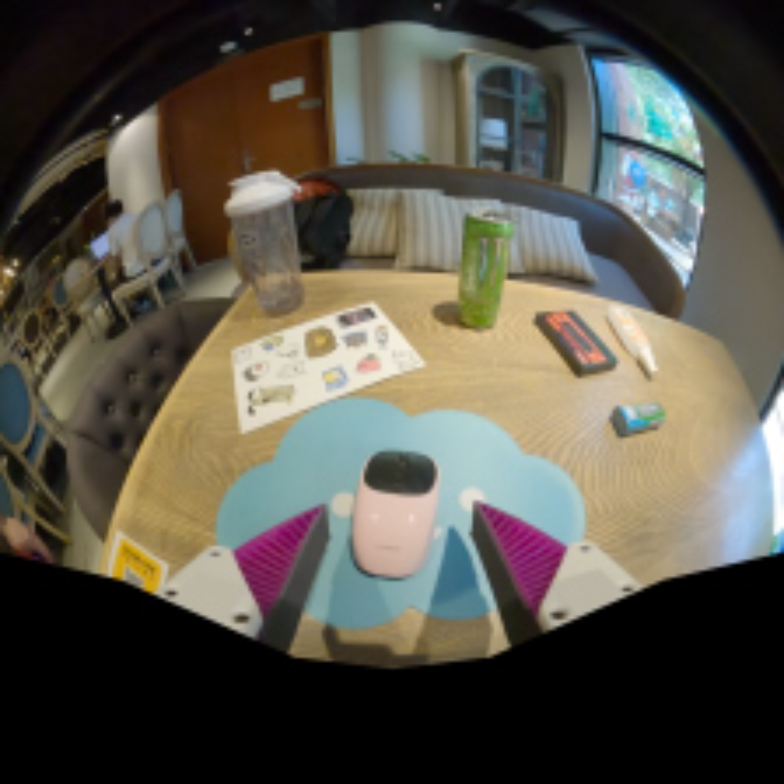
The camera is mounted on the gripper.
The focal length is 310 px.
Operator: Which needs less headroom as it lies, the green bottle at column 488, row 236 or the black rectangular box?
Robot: The black rectangular box.
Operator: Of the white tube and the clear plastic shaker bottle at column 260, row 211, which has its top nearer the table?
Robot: The white tube.
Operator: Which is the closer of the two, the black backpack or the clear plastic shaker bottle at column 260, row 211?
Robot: The clear plastic shaker bottle.
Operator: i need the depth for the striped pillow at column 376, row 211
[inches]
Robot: ~44.2 inches.
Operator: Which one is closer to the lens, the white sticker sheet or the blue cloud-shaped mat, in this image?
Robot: The blue cloud-shaped mat.
